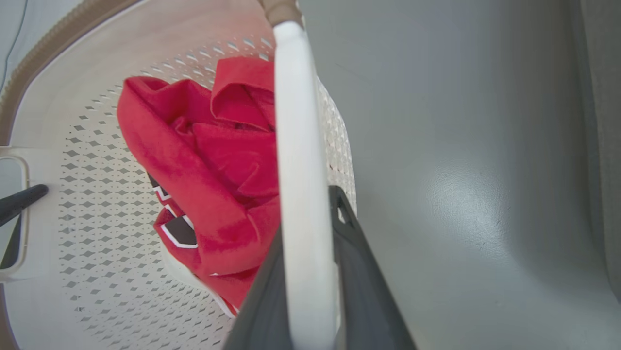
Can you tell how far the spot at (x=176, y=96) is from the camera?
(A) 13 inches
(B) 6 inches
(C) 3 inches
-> B
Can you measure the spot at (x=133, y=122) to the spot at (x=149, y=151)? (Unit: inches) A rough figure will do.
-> 1 inch.
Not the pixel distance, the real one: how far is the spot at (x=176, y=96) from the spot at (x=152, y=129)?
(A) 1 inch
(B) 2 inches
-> A
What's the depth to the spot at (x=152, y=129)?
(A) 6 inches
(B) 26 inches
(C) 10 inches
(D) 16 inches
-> A
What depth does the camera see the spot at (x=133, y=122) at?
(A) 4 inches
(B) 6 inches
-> B
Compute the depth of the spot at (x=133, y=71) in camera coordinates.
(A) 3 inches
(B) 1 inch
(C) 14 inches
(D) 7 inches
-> D
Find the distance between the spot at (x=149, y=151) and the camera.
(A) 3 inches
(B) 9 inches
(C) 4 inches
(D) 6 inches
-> D
